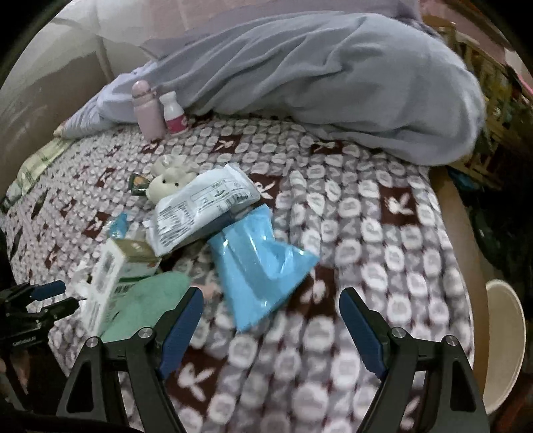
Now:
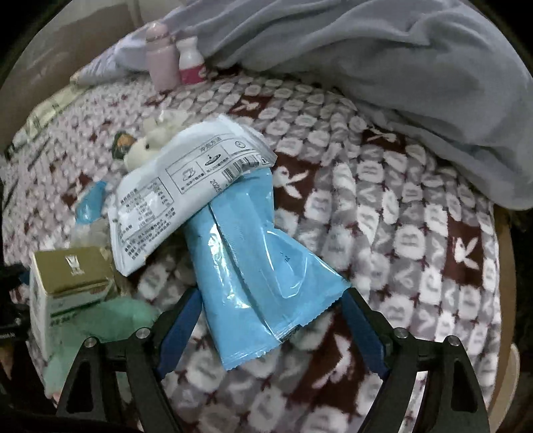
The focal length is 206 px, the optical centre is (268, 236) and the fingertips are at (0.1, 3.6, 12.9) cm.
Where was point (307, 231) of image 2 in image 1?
[279, 216]
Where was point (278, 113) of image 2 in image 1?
[248, 146]
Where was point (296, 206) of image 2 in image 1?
[270, 203]
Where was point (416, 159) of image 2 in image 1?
[350, 155]
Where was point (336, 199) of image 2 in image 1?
[292, 192]
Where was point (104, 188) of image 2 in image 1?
[126, 218]
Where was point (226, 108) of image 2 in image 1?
[209, 148]
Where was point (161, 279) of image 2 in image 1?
[188, 266]
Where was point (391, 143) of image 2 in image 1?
[331, 149]
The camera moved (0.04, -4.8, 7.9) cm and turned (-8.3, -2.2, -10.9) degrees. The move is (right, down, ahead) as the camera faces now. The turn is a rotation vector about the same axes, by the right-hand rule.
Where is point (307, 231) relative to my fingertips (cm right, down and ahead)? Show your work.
Same point in image 1: (279, 216)
Lens distortion: small
Without the rotation = (279, 216) rotated by (8.3, 2.2, 10.9) degrees = (294, 189)
Parallax in y = 189 − 231 = -42 px
Pixels from centre = 189 − 236 = -47 px
Depth = (focal length × move down − pixels from centre × move ahead) / parallax = (206 × (-4.8) − (-47) × 7.9) / (-42) = (-988.8 − (-371.3)) / (-42) = -617.5 / (-42) = 14.7 cm
Right of the camera = (x − centre x) × depth / focal length = (307 − 268) × 14.7 / 206 = 2.8 cm
Down from the camera = (y − centre y) × depth / focal length = (231 − 236) × 14.7 / 206 = -0.4 cm
From the fingertips = (right, down, depth) − fingertips = (2.8, -0.4, 14.7) − (0.1, 3.6, 12.9) = (2.7, -4.0, 1.8) cm
Between the fingers? no
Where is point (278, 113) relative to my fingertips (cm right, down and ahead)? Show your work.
Same point in image 1: (248, 146)
Lens distortion: too large to triangulate
Depth by eye ≈ 22.1 cm
Right of the camera ≈ 1.2 cm
Down from the camera ≈ -15.1 cm
From the fingertips = (right, down, depth) − fingertips = (1.2, -15.1, 22.1) − (0.1, 3.6, 12.9) = (1.1, -18.7, 9.2) cm
Between the fingers? no
